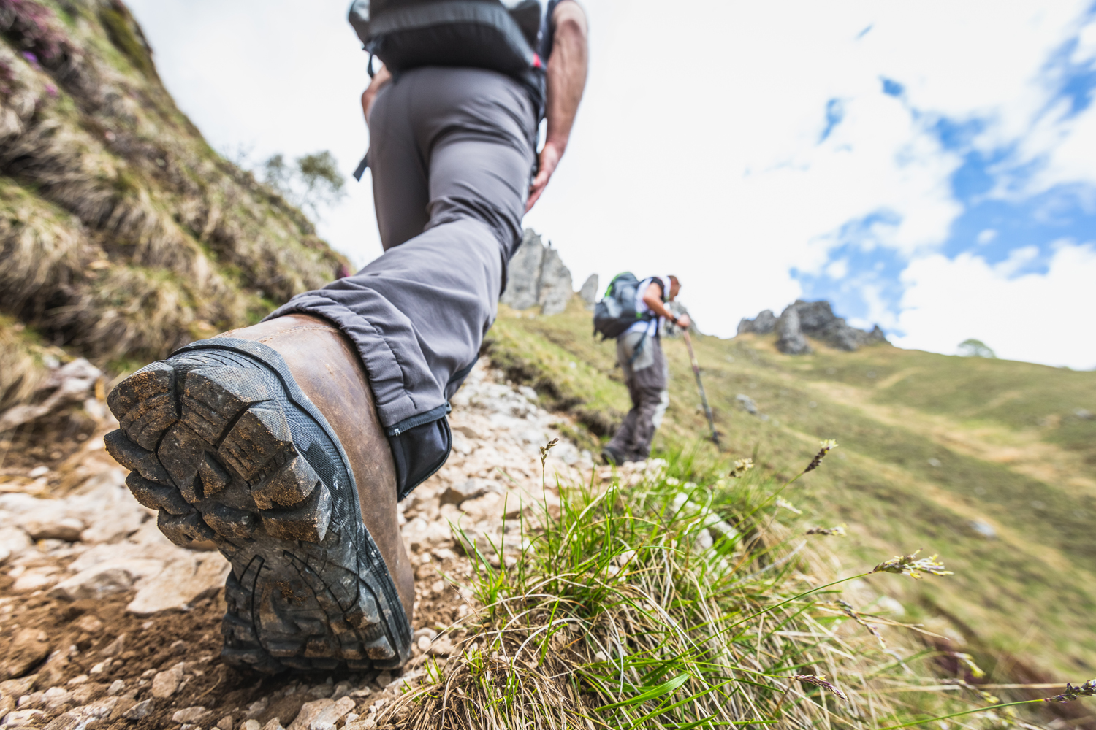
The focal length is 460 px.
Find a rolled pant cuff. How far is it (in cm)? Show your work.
Pixel: (392, 386)
Edges: (330, 290), (440, 467)
Size in pixels = √((440 - 330)² + (467 - 290)²) = 208 px
Real size ≈ 16.5 cm
Depth = focal length × real size / size in pixels = 460 × 16.5 / 208 = 36.5 cm
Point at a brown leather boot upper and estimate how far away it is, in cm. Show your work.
Pixel: (348, 421)
Edges: (293, 314), (411, 618)
Size in pixels = √((411 - 293)² + (618 - 314)²) = 326 px
Real size ≈ 23.6 cm
Depth = focal length × real size / size in pixels = 460 × 23.6 / 326 = 33.3 cm
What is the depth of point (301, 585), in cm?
32.1
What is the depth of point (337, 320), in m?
0.344
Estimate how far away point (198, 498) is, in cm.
29.0
